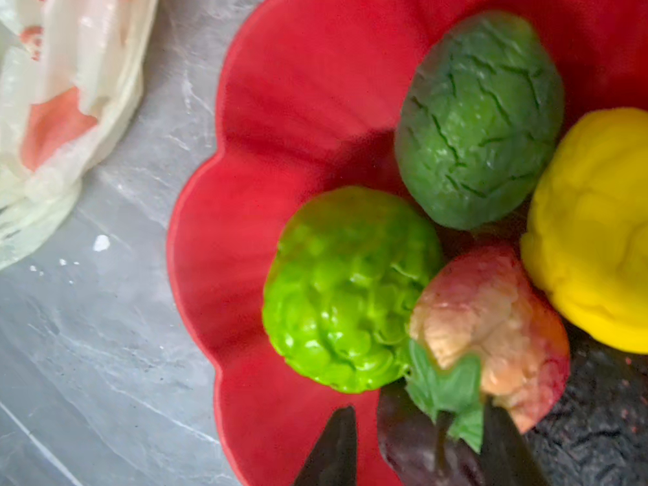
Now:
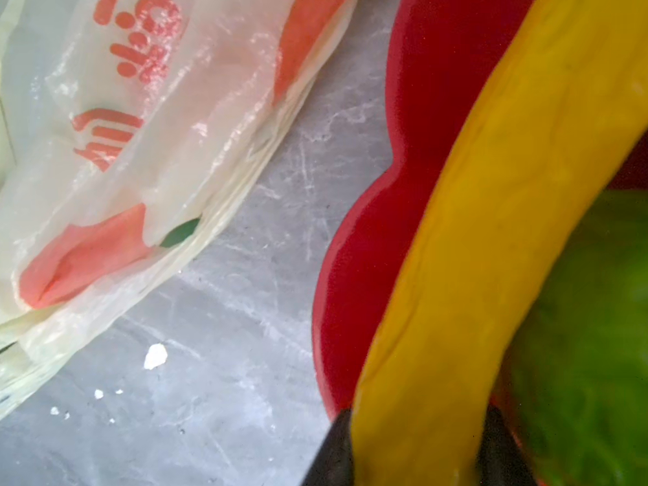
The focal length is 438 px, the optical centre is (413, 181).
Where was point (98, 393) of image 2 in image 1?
[62, 261]
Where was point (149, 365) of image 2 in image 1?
[97, 248]
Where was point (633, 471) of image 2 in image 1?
[294, 341]
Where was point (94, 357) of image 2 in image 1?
[61, 236]
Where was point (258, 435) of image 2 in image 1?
[164, 308]
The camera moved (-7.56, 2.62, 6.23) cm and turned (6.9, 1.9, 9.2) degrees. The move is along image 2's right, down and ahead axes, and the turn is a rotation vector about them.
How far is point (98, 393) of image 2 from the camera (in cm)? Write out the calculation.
In image 1: (62, 261)
Lens distortion: small, but non-square pixels can throw off triangulation
Depth ≈ 19.2 cm
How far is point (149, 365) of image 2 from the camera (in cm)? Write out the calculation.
In image 1: (97, 248)
Lens distortion: small, but non-square pixels can throw off triangulation
Depth ≈ 18.5 cm
